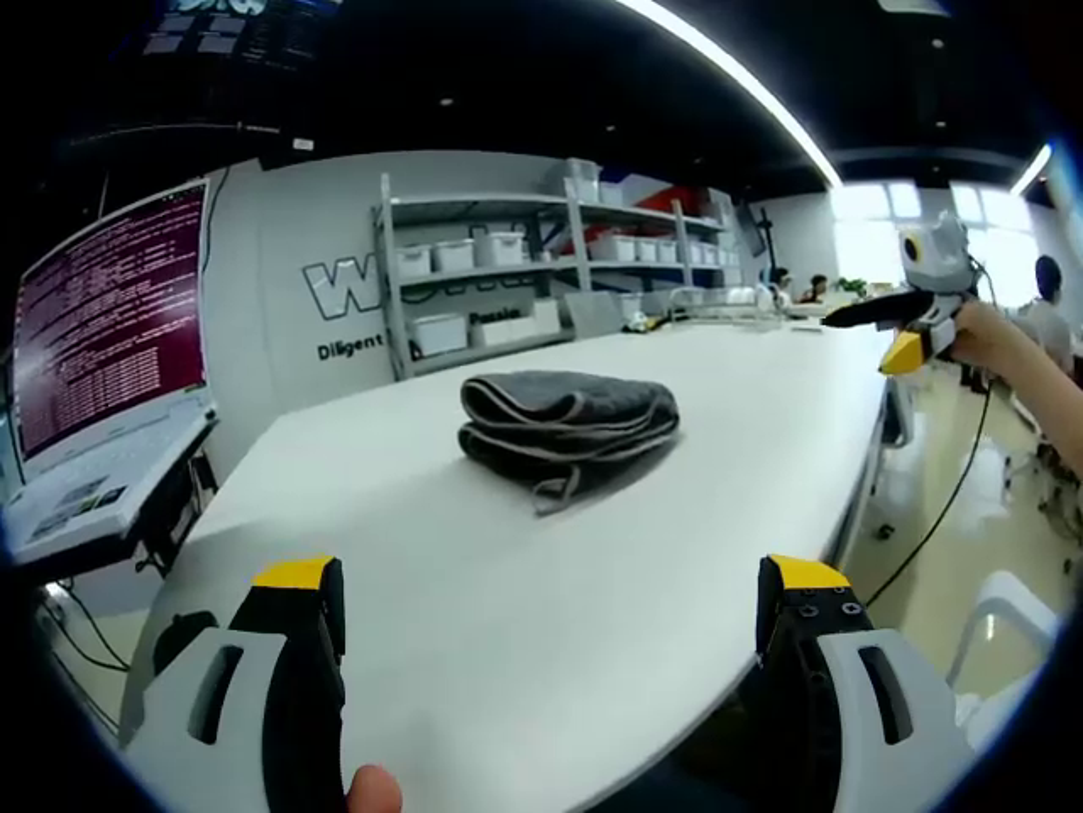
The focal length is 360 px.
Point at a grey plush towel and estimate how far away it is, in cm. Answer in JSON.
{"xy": [559, 432], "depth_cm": 28.3}
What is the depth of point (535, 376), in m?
0.404
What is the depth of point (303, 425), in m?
0.717
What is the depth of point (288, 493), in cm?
34.6
